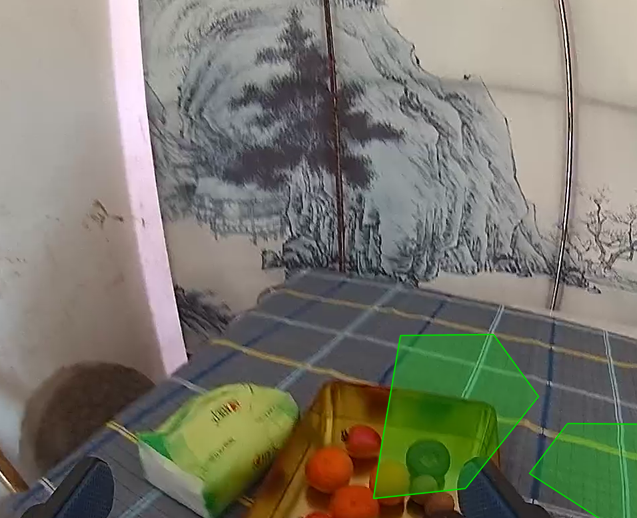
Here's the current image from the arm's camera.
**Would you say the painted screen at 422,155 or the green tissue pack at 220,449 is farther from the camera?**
Probably the painted screen.

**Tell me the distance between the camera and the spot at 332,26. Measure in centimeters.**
Roughly 78.2 cm.

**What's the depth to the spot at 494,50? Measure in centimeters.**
70.7 cm or so.

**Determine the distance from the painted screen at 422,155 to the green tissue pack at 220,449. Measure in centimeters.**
They're about 70.5 cm apart.

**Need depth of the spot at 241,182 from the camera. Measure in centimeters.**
It's about 95.8 cm away.

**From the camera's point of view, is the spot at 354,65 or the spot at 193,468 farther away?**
The spot at 354,65 is farther.

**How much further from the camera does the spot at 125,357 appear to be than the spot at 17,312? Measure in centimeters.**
The gap is 30.9 cm.

